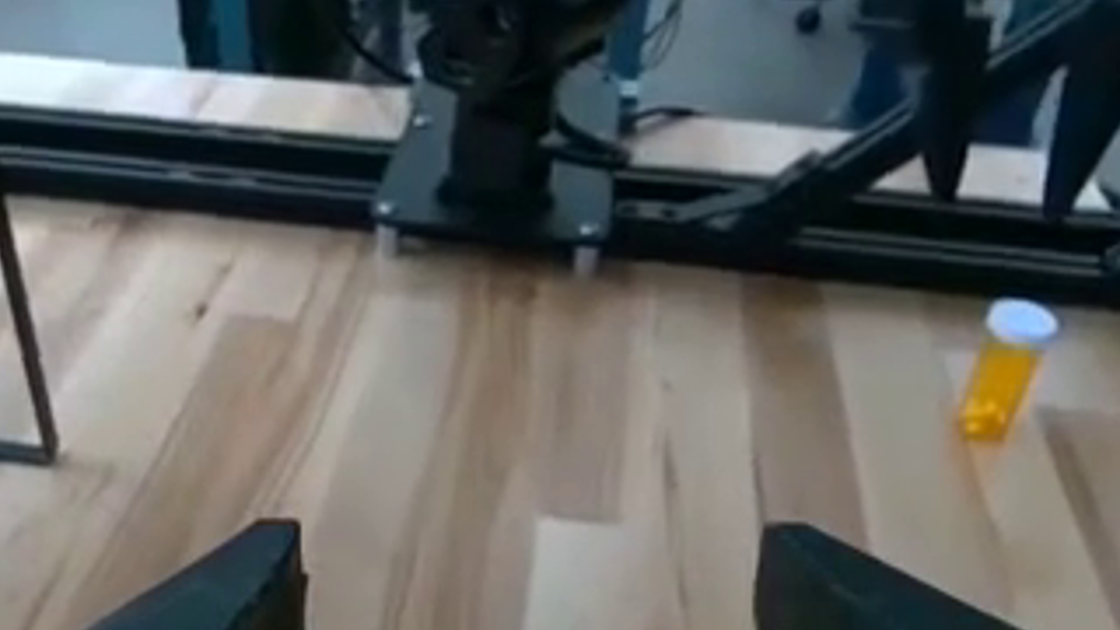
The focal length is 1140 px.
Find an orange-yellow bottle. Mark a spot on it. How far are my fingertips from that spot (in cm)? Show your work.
Where the fingertips would meet: at (553, 578), depth ≈ 11.0 cm
Orange-yellow bottle: at (1020, 323), depth ≈ 47.2 cm
Ahead = object depth - fingertip depth = 47.2 - 11.0 = 36.2 cm
Right of the fingertips ≈ 22.9 cm
Down from the fingertips ≈ -4.3 cm
Distance = √(ahead² + right² + down²) = √(36.2² + 22.9² + (-4.3)²) = 43.1 cm
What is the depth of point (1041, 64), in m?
0.435
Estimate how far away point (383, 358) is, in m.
0.539
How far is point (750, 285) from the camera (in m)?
0.597
